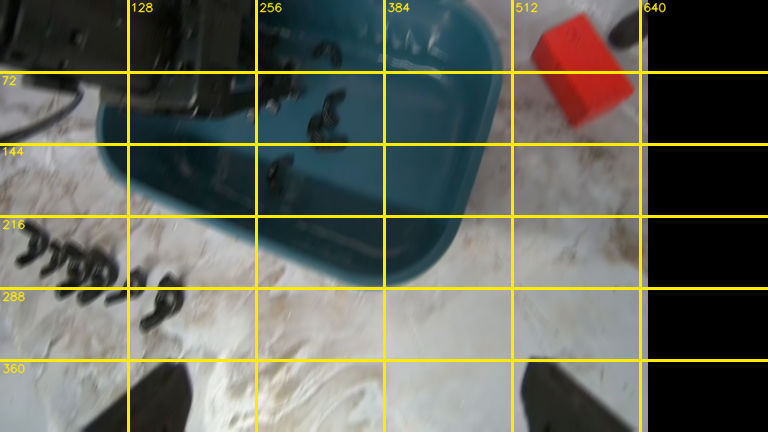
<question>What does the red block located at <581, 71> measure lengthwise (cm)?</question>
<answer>approx. 6.0cm</answer>
